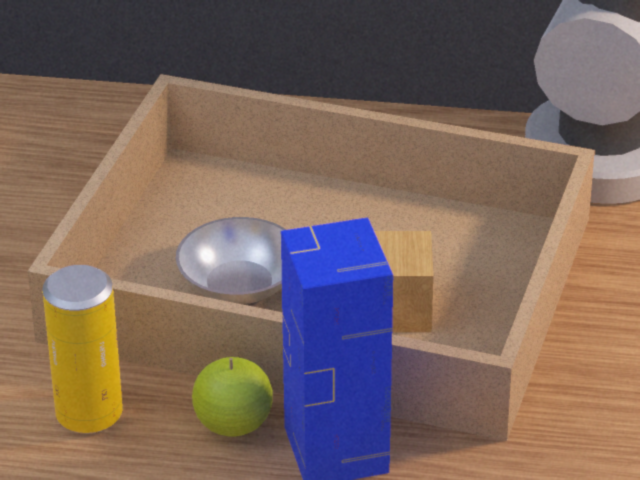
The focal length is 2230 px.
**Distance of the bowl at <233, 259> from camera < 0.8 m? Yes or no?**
no

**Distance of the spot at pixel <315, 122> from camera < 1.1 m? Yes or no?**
no

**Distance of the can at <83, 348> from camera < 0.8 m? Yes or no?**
no

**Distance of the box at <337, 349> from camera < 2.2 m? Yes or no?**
yes

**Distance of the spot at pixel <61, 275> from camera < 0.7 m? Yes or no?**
no

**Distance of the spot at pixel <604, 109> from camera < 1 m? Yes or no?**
no

